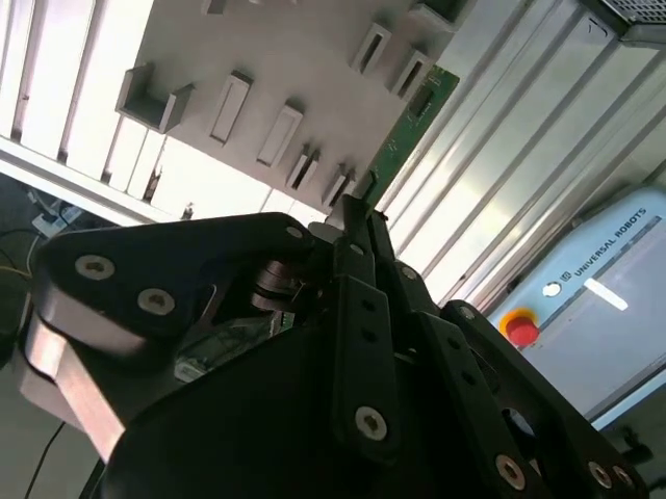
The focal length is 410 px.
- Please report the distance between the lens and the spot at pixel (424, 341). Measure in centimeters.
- Roughly 9.7 centimeters
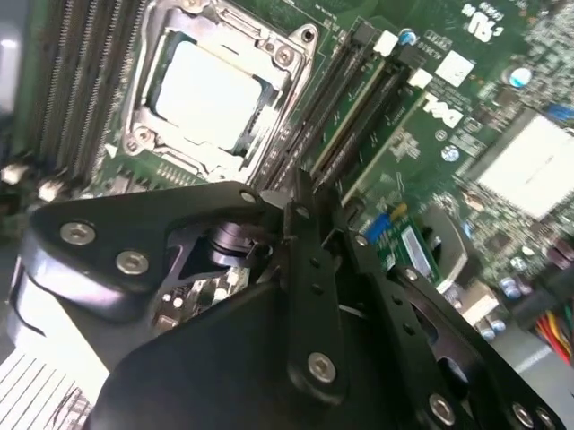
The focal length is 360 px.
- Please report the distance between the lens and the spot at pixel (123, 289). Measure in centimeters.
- Roughly 6.7 centimeters
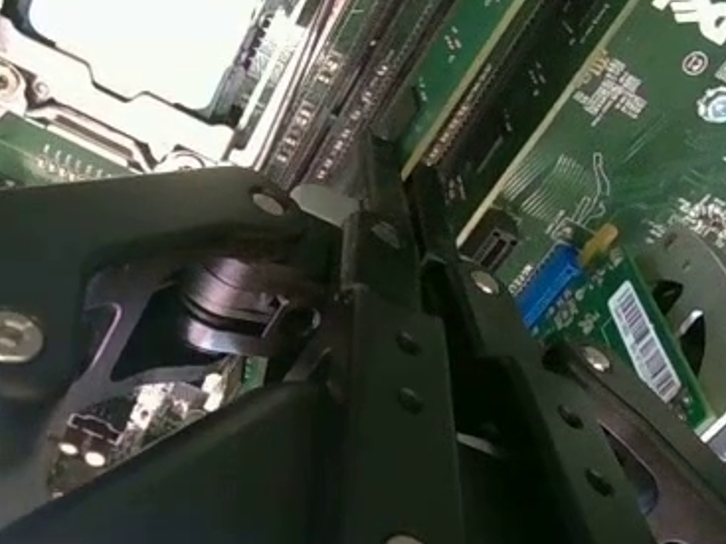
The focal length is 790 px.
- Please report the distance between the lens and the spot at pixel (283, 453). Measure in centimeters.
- Roughly 8.1 centimeters
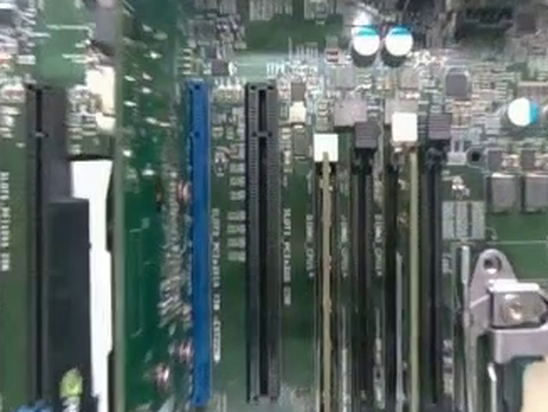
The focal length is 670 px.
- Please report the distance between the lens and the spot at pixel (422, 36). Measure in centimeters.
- Roughly 19.4 centimeters
